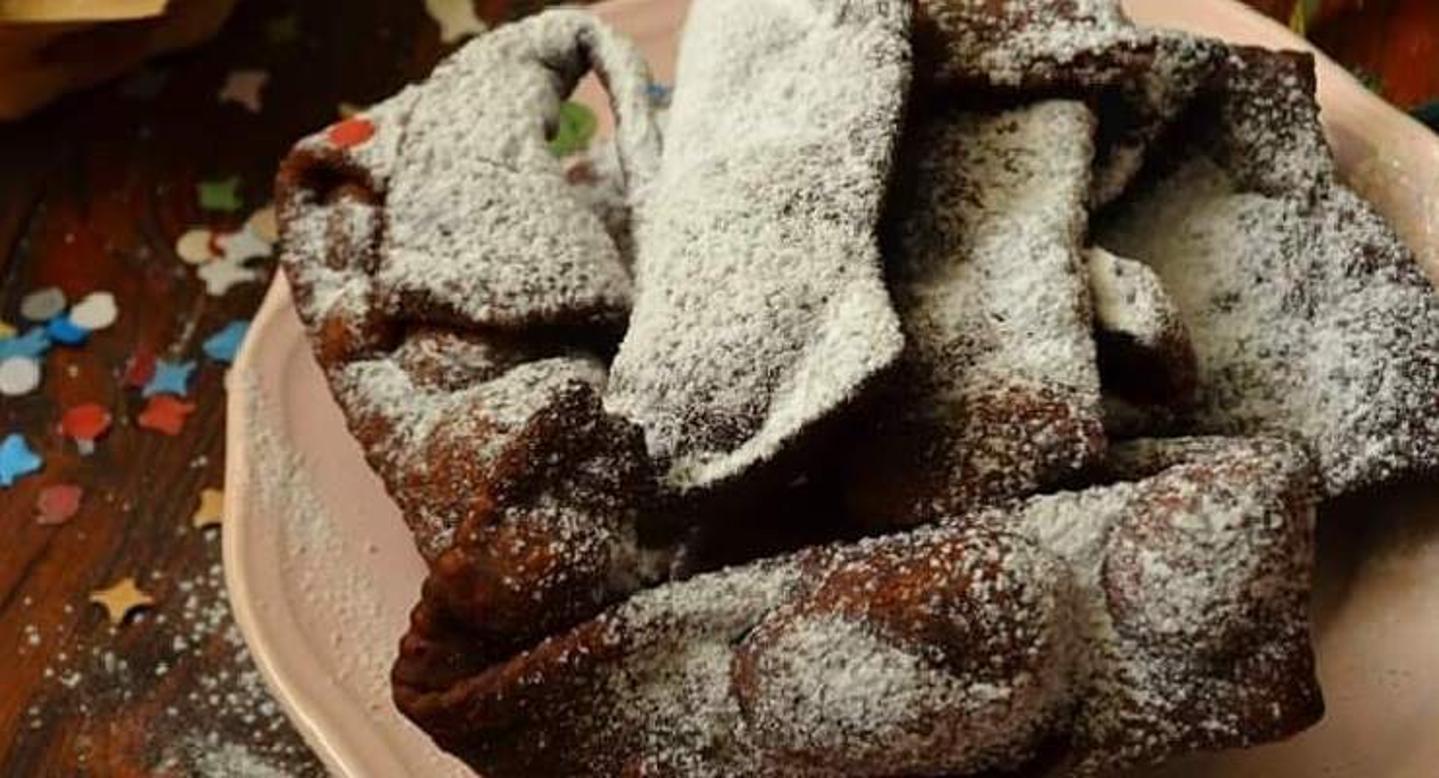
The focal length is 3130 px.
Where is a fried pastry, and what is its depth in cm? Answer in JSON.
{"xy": [483, 321], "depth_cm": 45.1}
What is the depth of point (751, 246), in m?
0.435
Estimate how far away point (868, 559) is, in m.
0.404
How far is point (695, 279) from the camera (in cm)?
43.6
